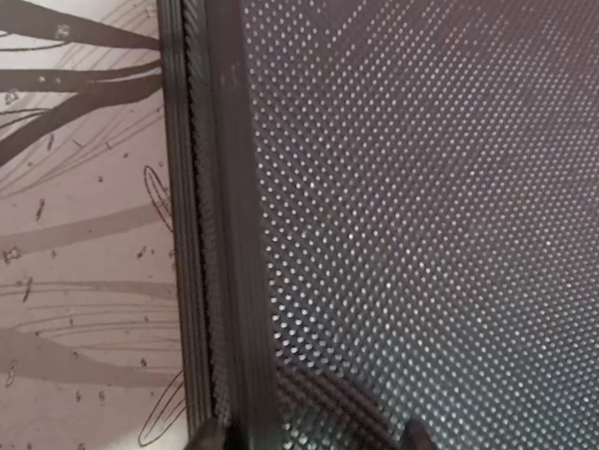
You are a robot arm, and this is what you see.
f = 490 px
Q: I need to know: is the surface at (x=88, y=393) over 10 cm from the camera?
A: yes
Q: quick q: the surface at (x=319, y=288) under 5 cm from the cam?
A: no
Q: What's the range from the camera to the surface at (x=115, y=111)? Report lengths in centimeters.
A: 14.3 cm
